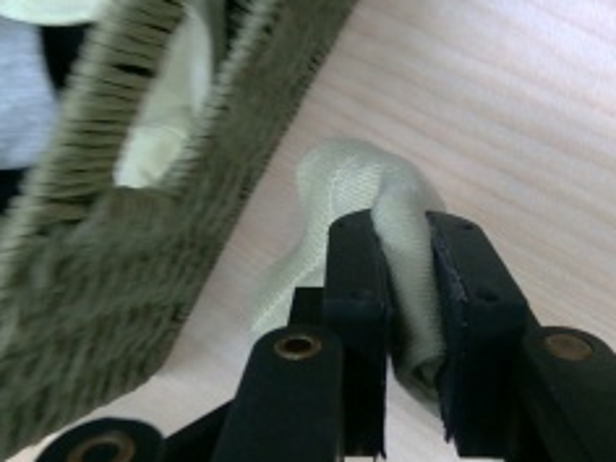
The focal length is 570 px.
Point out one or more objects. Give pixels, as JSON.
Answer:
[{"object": "cream sock", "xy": [374, 191]}]

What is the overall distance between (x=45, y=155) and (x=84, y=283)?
44mm

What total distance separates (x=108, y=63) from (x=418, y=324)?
0.261 ft

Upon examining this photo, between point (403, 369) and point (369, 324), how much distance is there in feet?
0.05

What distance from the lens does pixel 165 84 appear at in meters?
0.22

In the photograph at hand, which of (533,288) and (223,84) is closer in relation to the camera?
(223,84)

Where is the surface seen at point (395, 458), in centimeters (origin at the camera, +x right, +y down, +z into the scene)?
(3.5, 9.0, 22.4)

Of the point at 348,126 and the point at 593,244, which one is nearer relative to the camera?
the point at 593,244

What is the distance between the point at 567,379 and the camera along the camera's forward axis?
2.51 inches

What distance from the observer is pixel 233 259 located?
0.24 meters

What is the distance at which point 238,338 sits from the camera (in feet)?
0.79

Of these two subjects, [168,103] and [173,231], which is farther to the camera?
[168,103]

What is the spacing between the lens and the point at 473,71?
0.677ft

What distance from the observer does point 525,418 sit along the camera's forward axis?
7.1cm

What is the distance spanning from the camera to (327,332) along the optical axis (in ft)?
0.25

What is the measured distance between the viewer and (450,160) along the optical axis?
0.692 feet

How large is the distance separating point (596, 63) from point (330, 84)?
9.8 cm

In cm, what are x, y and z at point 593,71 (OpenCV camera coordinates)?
(10.3, -5.7, 19.5)
